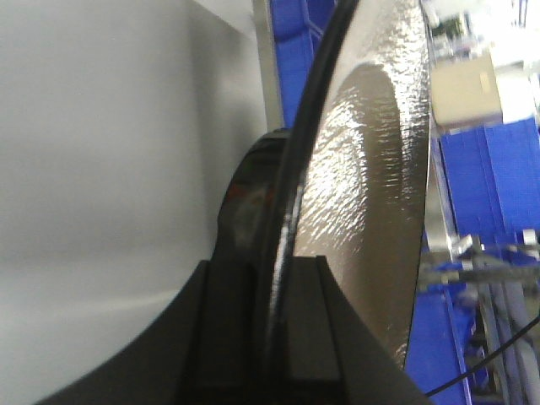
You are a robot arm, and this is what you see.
Operator: In this image, which is closer: the spot at (299, 158) or the spot at (257, 167)?
Robot: spot at (299, 158)
Operator: Not the pixel distance, the real one: how far is the spot at (294, 226) from the spot at (491, 145) in cm? Leave out the unit.
Robot: 340.5
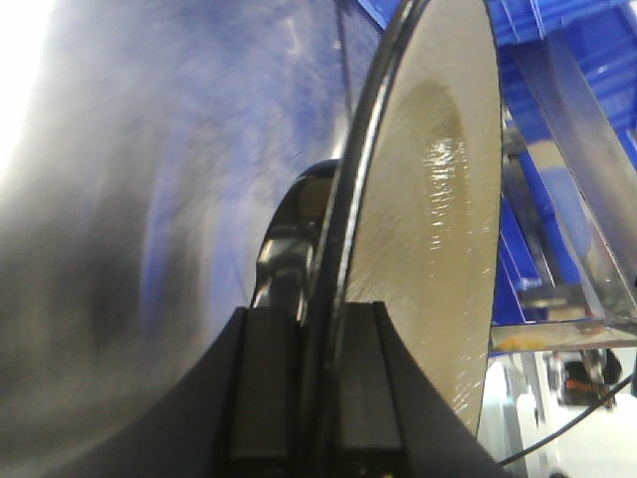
Operator: In this image, which is closer: the spot at (411, 436) or the spot at (590, 152)?
Robot: spot at (411, 436)
Operator: Not the pixel distance, the real one: how far is the spot at (50, 100) from the spot at (322, 171) in cm? Leave out the unit.
Robot: 13.4
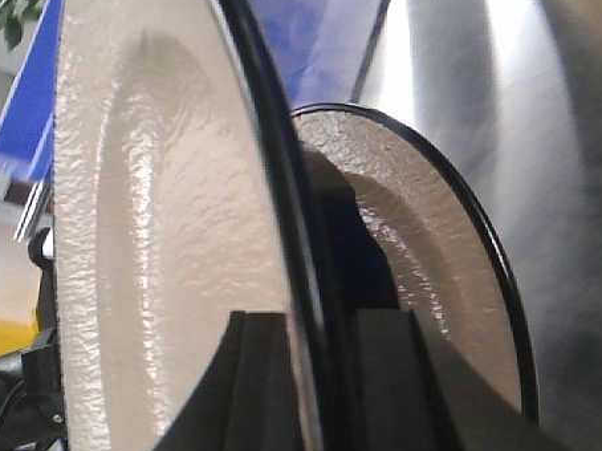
Operator: In this image, which is closer: the spot at (255, 166) or the spot at (130, 43)?
Robot: spot at (255, 166)
Operator: Not the pixel distance, the real one: how far is the spot at (255, 166) from the spot at (507, 222) in cm? Leave out the unit.
Robot: 31.6
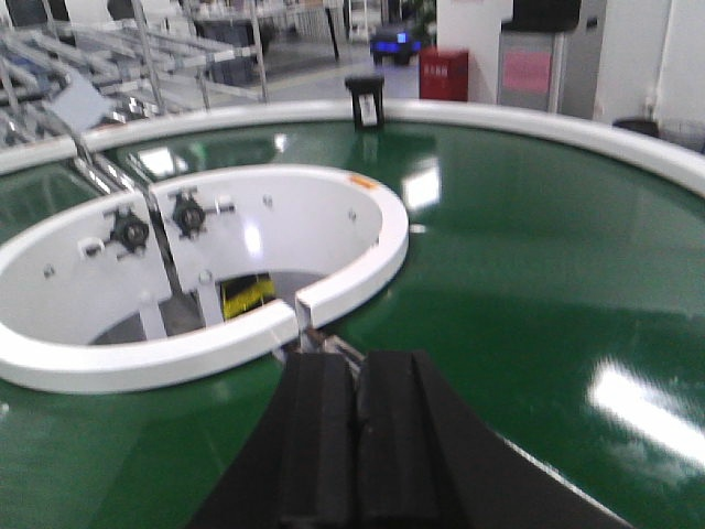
Operator: In this image, which is closer: the spot at (166, 260) or the spot at (327, 416)?
Robot: spot at (327, 416)
Operator: Not the pixel distance, the real one: how far is the spot at (97, 389) from the spot at (263, 362) in cm? Leave out the unit.
Robot: 17.6
